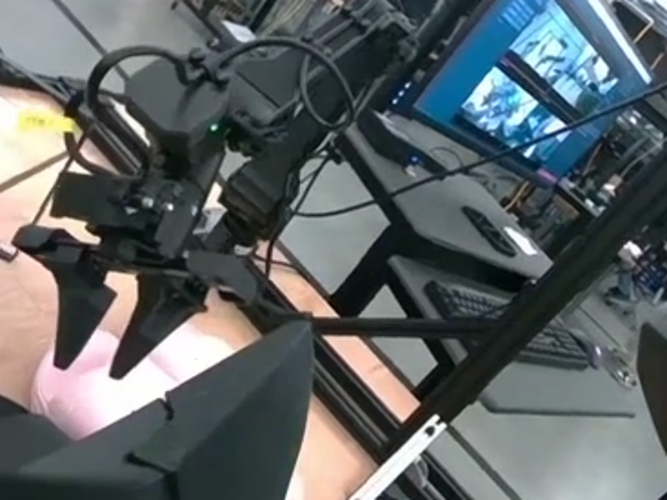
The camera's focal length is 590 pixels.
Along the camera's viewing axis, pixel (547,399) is 39.2 inches out.
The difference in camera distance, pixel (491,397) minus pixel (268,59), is 13.2 inches.
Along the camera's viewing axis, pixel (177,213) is 18.8 inches out.
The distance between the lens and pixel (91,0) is 145.7 inches.
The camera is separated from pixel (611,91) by 54.0 inches.
